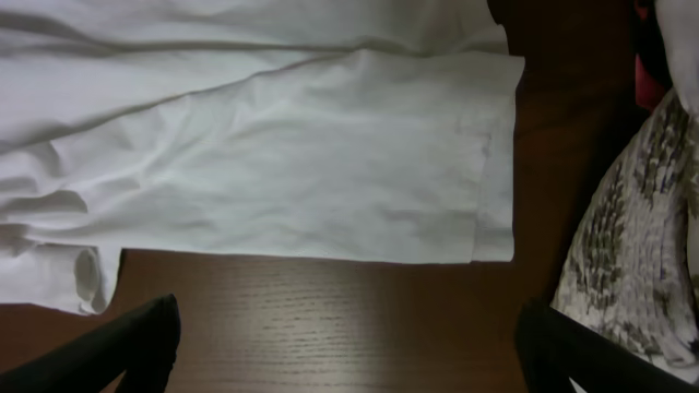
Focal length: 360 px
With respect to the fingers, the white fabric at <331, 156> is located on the left.
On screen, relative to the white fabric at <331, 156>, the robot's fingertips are lower.
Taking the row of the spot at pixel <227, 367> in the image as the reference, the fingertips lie above it.
